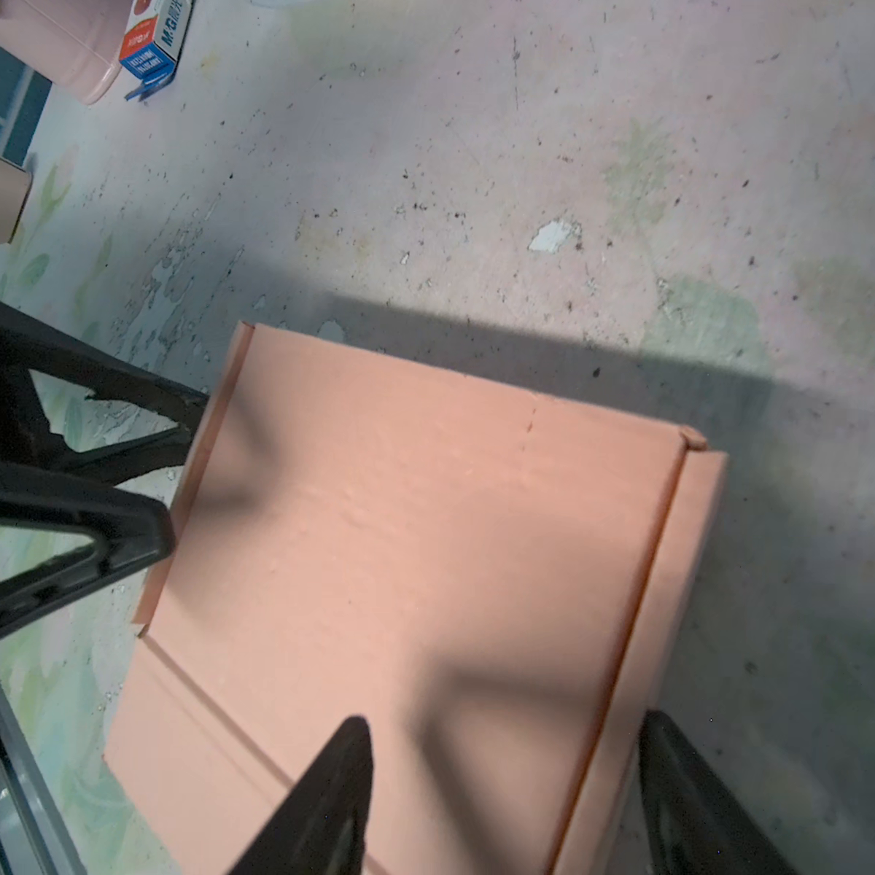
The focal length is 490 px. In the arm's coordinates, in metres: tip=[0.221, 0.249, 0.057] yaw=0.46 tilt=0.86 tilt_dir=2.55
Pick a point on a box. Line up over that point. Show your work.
Box: pixel (429, 566)
Spot straight below the gripper: (498, 737)
Gap right in the picture: about -0.017 m
Gap up in the picture: about 0.031 m
Picture right, in the arm's axes = (cos(yaw), sin(yaw)) = (cos(0.46), sin(0.46)) = (0.896, 0.444)
Picture up, in the arm's axes = (-sin(yaw), cos(yaw)) = (-0.444, 0.896)
Move = gap right * picture right + gap up * picture up = -0.017 * (0.896, 0.444) + 0.031 * (-0.444, 0.896) = (-0.029, 0.020) m
New position = tip + move = (0.221, 0.249) + (-0.029, 0.020) = (0.192, 0.269) m
Length of the move = sqrt((-0.029)^2 + 0.020^2) = 0.035 m
Already lined up (within 0.02 m)? 0.035 >= 0.02, so no
